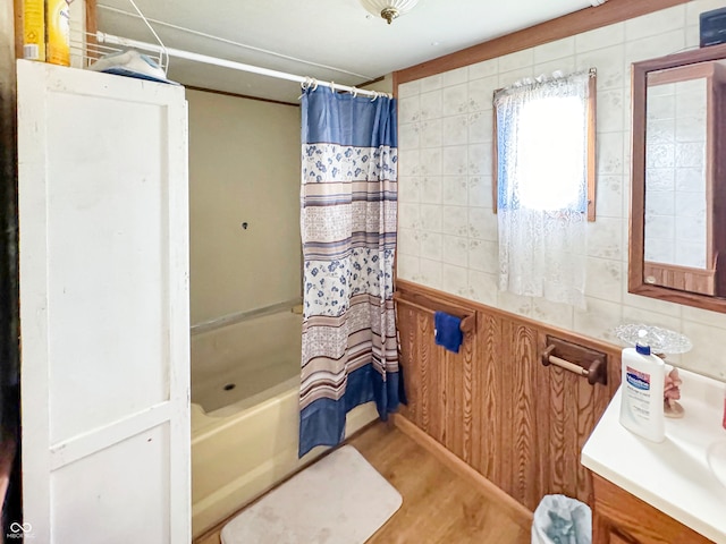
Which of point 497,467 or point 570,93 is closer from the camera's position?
point 570,93

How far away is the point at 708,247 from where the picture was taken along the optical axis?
1191 mm

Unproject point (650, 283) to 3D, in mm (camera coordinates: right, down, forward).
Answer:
(1023, 42, 1306)

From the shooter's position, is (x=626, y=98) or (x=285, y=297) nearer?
(x=626, y=98)

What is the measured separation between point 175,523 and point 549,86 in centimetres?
206

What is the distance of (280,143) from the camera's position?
296 centimetres

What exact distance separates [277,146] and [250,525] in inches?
99.4

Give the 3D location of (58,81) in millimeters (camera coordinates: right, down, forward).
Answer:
(-732, -460, 882)

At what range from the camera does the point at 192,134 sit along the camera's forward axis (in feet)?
8.21

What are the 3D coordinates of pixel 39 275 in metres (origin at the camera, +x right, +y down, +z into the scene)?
(-0.78, 0.01, 0.89)

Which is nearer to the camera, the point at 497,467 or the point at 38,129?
the point at 38,129

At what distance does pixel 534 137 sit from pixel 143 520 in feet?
6.40

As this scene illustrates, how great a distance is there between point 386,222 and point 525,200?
86cm

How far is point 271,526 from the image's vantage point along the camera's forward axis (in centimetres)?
175

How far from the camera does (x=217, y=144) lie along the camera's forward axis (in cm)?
263

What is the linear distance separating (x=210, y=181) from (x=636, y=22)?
2.47 meters

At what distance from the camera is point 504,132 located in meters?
1.64

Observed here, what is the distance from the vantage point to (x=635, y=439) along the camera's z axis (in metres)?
1.05

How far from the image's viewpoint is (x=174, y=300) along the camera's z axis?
1.10 m

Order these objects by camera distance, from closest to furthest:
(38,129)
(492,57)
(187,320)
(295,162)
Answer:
(38,129) → (187,320) → (492,57) → (295,162)

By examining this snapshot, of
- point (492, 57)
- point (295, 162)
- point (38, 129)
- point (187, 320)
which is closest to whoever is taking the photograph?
point (38, 129)

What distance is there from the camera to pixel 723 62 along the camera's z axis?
1.12 metres

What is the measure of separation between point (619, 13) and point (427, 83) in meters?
0.90
